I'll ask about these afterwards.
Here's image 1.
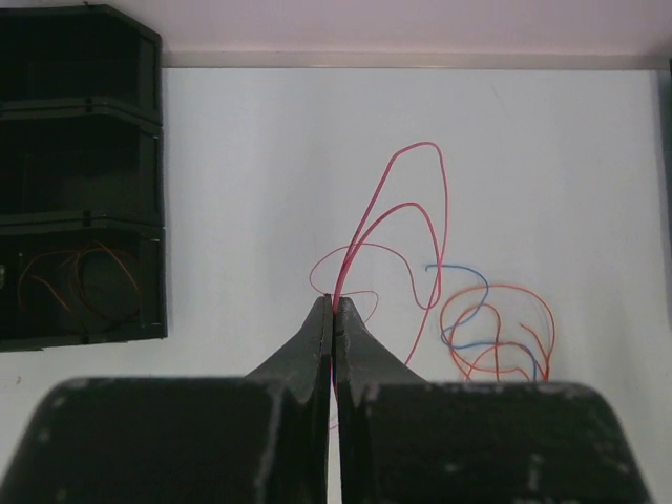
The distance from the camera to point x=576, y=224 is 51.3 cm.
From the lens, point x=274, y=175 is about 50.3 cm away.
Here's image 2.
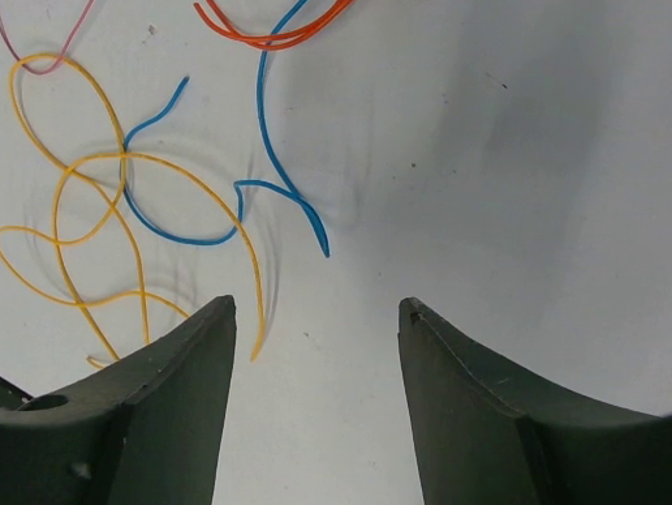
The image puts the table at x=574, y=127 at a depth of 15.3 cm.
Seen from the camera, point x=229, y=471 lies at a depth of 27.3 cm.
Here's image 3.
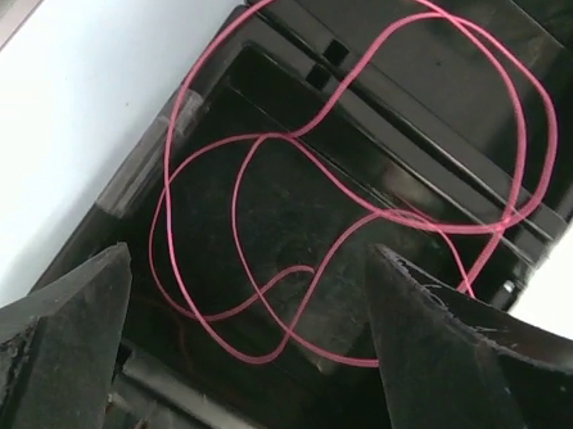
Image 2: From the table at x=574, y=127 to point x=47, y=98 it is 24.1 cm.
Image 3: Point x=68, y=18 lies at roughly 22.3 cm from the camera.
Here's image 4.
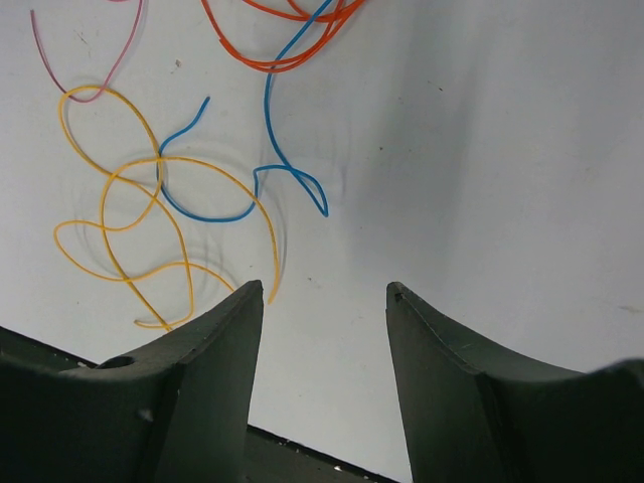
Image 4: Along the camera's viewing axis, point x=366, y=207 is 21.2 cm out.
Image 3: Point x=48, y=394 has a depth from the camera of 8.9 cm.
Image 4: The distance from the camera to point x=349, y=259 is 22.6 cm.
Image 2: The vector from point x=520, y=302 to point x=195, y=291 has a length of 14.7 cm.
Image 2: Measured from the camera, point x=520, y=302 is 17.7 cm away.
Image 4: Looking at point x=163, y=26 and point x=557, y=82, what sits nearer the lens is point x=557, y=82.
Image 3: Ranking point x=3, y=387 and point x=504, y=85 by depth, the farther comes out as point x=504, y=85.
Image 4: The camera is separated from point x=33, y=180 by 29.1 cm.
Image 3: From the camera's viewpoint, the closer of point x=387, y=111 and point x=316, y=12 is point x=387, y=111.
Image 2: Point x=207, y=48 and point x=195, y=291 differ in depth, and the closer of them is point x=207, y=48.
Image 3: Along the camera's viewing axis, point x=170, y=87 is 23.2 cm out.
